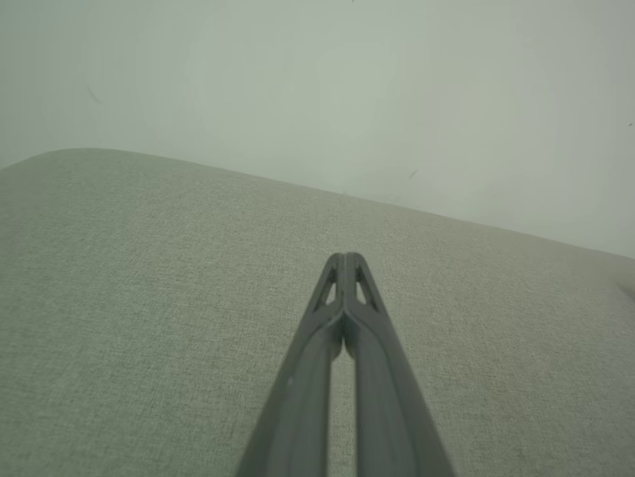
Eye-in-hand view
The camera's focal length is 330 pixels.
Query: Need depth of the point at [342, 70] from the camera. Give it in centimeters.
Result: 50.9 cm.
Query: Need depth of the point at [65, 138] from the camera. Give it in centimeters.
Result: 58.0 cm.
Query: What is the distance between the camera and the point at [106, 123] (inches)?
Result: 22.2 in.
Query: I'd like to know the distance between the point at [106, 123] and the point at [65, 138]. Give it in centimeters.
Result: 8.9 cm.
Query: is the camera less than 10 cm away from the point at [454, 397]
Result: Nope.
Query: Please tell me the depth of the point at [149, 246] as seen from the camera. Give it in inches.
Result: 10.6 in.
